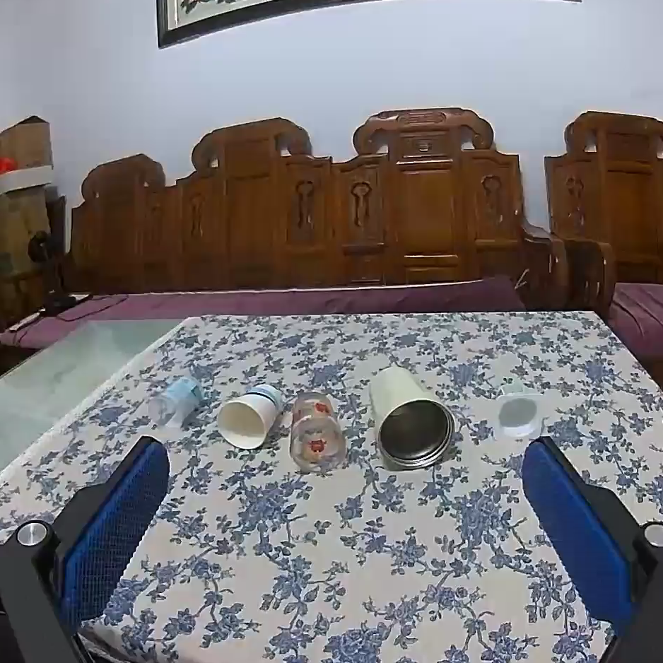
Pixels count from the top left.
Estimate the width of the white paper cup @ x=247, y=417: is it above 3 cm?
yes

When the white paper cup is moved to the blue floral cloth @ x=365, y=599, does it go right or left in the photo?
right

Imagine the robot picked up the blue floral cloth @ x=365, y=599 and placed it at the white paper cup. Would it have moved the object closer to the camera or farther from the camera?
farther

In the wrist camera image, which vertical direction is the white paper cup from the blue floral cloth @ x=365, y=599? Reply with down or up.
up

